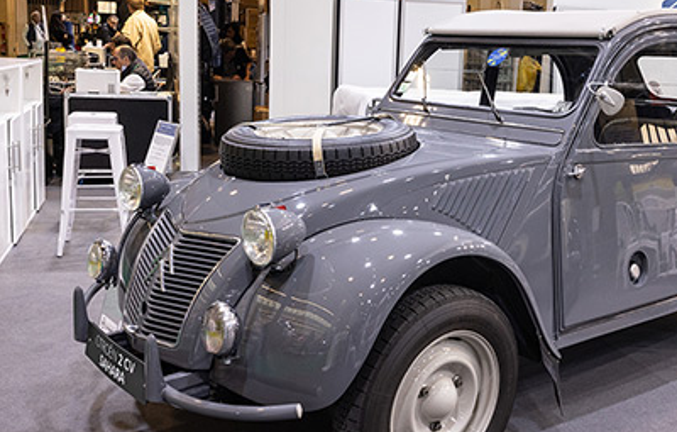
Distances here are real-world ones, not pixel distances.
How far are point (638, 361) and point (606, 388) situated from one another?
437 millimetres

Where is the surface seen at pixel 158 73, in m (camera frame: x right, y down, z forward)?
(-2.43, -1.94, 11.15)

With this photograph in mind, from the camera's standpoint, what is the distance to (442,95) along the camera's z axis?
3.82 metres

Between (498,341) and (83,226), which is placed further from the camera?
(83,226)

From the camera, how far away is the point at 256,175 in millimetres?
2928

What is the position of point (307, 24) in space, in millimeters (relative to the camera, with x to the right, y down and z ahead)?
(-373, -2341, 9819)

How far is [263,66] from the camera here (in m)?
10.3

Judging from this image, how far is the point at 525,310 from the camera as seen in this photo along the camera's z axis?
2870 millimetres

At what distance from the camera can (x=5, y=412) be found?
3370 millimetres

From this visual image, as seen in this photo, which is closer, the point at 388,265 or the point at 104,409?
the point at 388,265

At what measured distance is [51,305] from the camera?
468 cm

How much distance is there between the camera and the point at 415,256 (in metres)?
2.49

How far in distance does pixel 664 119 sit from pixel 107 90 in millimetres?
6070

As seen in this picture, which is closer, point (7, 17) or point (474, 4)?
point (474, 4)

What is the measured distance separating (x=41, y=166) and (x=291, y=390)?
5.61 m

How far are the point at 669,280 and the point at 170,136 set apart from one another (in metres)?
3.28

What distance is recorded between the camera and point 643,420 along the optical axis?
10.8 feet

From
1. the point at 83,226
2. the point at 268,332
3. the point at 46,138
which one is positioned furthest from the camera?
the point at 46,138

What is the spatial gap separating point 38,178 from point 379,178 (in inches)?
204

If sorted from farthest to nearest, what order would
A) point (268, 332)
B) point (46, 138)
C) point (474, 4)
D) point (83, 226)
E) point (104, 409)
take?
1. point (474, 4)
2. point (46, 138)
3. point (83, 226)
4. point (104, 409)
5. point (268, 332)

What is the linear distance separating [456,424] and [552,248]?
781 millimetres

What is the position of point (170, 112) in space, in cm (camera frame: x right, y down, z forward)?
(-165, -102, 808)

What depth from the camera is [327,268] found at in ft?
8.04
